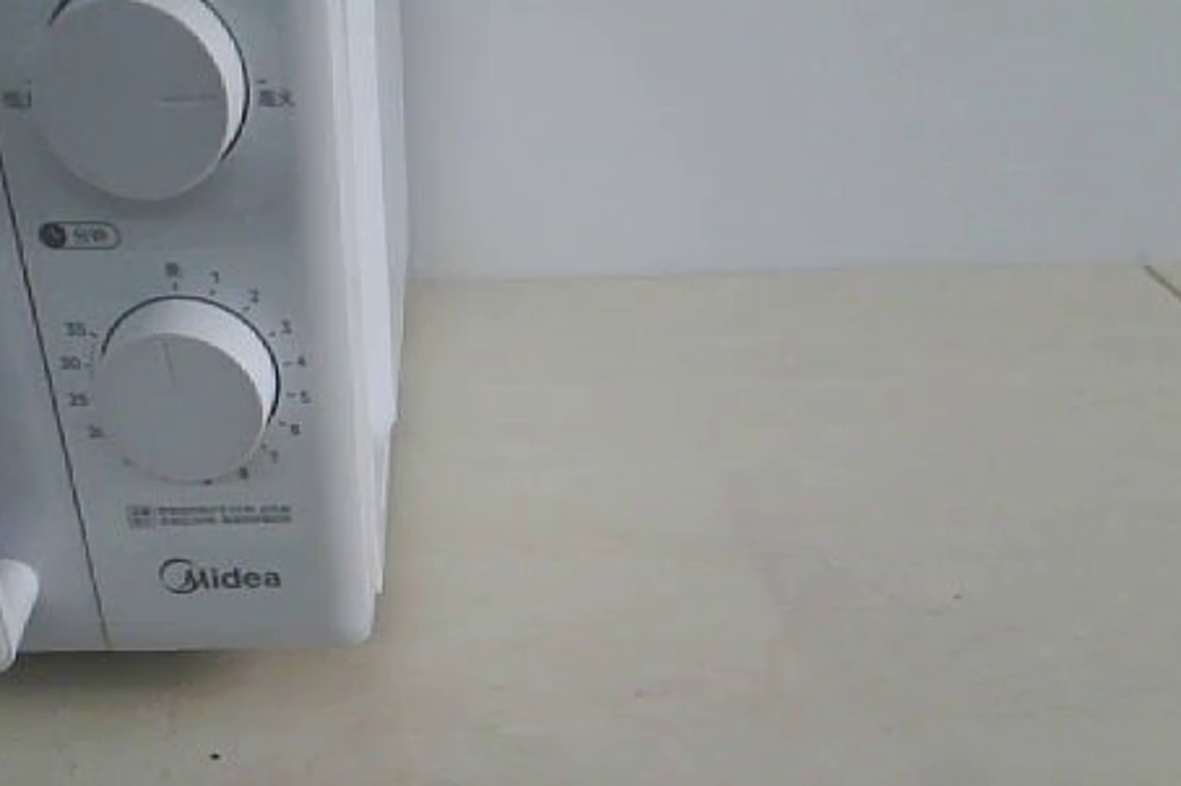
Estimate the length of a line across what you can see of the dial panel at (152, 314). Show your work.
Real size ≈ 7.8 cm
Opposite edges: (41, 324), (346, 297)
Size in pixels = √((346 - 41)² + (324 - 297)²) = 306 px
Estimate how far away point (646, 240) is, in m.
0.660
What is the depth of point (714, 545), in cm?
47.1
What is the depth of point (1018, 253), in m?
0.667
